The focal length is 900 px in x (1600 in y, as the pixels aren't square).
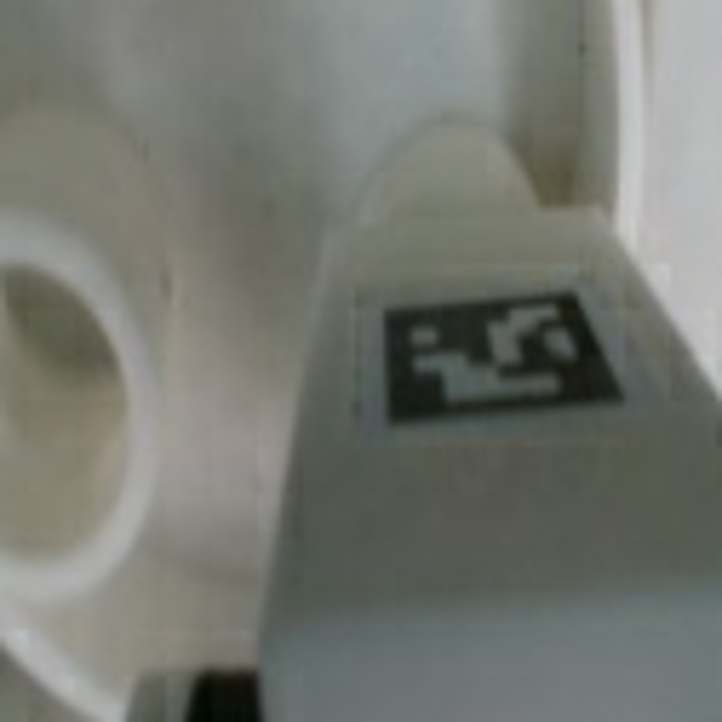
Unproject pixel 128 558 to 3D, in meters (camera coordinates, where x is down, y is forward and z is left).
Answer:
(0.017, 0.149, 0.036)

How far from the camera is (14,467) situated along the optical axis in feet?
0.45

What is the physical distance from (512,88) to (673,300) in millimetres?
29

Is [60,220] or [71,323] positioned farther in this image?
[71,323]

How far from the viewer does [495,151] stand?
0.433 ft

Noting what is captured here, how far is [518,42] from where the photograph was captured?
0.13 metres

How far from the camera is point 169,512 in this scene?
5.94 inches

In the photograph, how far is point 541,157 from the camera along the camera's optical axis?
132 mm

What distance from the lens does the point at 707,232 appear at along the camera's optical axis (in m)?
0.12

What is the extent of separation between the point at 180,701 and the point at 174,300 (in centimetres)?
6.2

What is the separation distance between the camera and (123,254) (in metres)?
0.13

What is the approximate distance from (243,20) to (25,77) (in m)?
0.03

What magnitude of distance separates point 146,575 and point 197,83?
46mm

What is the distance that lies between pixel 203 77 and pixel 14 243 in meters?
0.03

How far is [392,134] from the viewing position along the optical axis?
13.5 cm

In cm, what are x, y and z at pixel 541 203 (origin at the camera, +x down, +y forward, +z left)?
(-1.3, 13.3, -2.7)

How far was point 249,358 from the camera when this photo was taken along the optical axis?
145 millimetres

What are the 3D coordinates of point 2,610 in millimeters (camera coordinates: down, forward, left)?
(19, 135, 50)

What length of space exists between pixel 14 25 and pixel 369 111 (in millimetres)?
49
